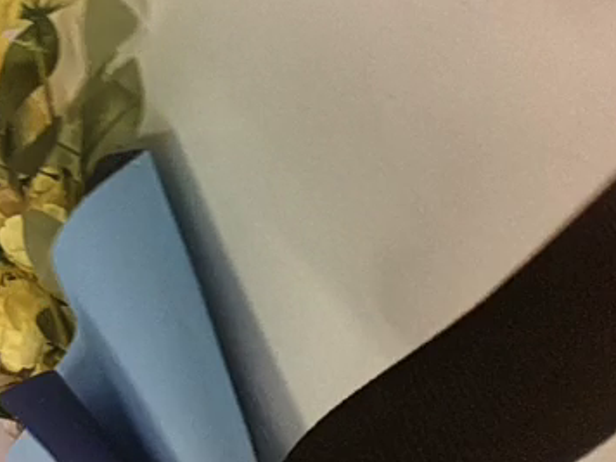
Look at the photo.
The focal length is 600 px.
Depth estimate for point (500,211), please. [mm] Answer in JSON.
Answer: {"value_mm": 114}
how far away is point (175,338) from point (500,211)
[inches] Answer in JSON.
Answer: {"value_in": 4.2}
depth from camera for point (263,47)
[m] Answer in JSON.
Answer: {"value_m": 0.150}
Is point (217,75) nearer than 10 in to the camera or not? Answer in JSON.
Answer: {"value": true}
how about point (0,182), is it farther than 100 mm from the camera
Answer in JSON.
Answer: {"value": true}
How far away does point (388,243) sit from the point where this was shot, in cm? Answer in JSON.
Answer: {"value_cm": 13.9}
